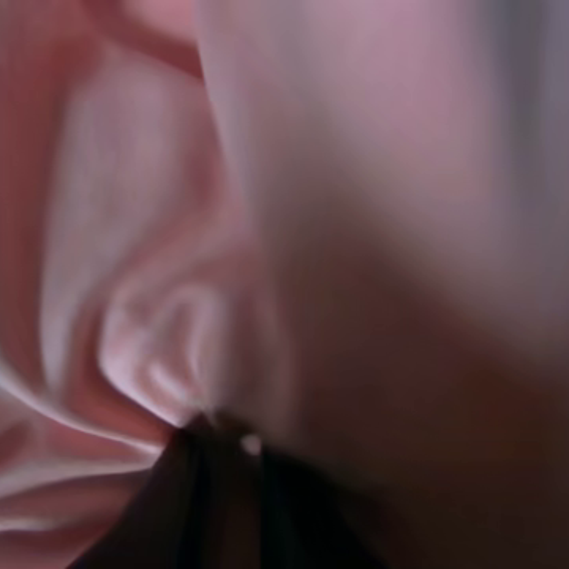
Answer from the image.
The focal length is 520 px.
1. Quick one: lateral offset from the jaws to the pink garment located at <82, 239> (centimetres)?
2.6 centimetres left.
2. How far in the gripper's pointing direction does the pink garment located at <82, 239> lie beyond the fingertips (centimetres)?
1.2 centimetres.
